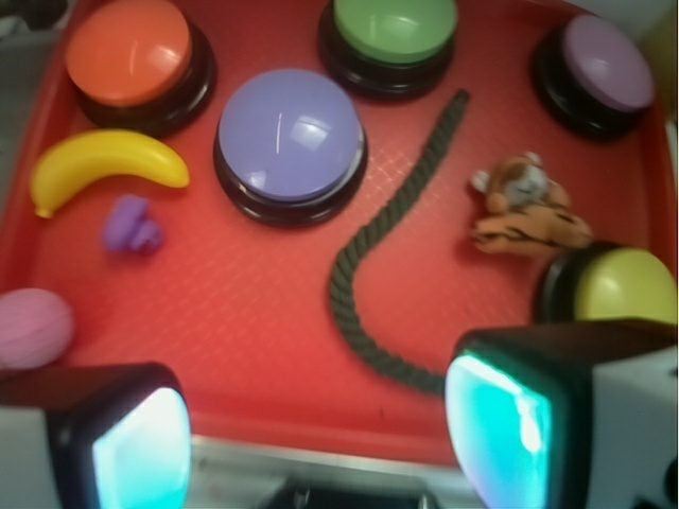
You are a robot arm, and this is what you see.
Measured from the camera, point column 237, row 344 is 18.9 centimeters away.
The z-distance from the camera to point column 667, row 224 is 20.8 centimeters.
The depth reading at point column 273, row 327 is 19.2 centimeters.
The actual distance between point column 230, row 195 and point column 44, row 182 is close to 10.3 centimeters.
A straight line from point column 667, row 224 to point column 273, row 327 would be 26.4 centimeters long.
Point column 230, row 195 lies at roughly 19.4 centimeters from the camera.
